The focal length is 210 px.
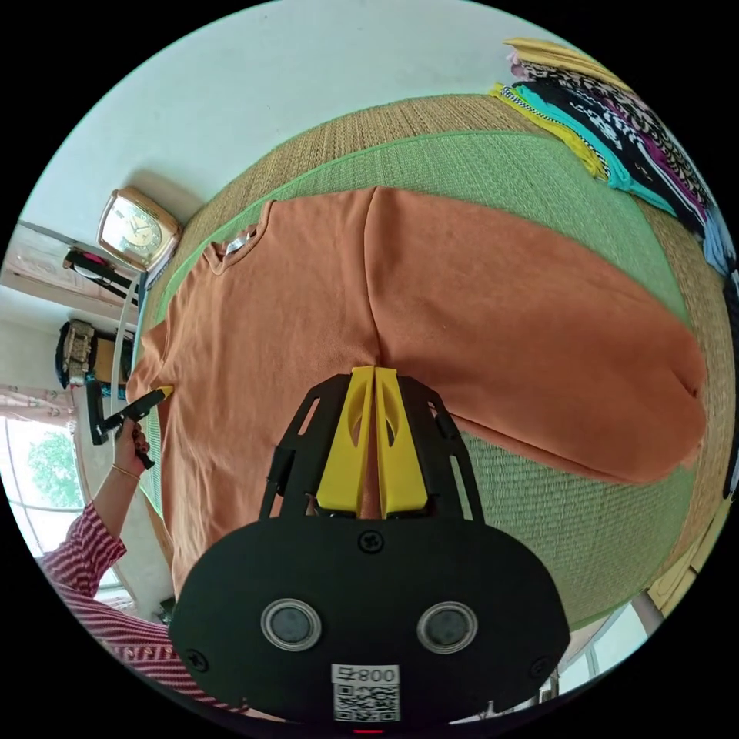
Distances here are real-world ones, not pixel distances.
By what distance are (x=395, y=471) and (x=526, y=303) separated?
6.97 inches

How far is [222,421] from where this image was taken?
25.3 centimetres

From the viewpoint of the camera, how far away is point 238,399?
0.246 meters

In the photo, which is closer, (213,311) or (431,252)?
(431,252)

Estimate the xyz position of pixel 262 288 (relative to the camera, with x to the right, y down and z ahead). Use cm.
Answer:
(-14.6, -11.6, 25.1)

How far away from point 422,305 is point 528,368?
0.103 meters

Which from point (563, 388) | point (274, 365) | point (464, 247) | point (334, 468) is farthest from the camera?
point (274, 365)

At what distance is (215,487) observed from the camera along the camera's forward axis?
240 millimetres

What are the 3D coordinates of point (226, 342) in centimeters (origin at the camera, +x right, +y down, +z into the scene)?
(-20.9, -4.8, 26.5)

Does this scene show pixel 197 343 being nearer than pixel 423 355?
No

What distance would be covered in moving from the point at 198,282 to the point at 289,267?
30.3 cm

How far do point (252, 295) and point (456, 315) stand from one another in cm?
25.8

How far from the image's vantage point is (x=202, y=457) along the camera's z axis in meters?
0.264

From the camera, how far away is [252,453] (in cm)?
22.6

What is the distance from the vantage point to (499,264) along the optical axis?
16.2 cm

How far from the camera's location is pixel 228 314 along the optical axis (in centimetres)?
27.7

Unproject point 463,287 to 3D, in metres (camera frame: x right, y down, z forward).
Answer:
(0.080, -0.078, 0.173)

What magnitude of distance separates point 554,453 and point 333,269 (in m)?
0.264

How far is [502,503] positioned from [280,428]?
0.221m

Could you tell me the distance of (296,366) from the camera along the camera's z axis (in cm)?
21.1

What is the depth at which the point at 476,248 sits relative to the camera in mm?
170

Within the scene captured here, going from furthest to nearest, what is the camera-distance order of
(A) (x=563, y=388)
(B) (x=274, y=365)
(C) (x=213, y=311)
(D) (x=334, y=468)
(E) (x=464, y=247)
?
(C) (x=213, y=311), (B) (x=274, y=365), (E) (x=464, y=247), (A) (x=563, y=388), (D) (x=334, y=468)
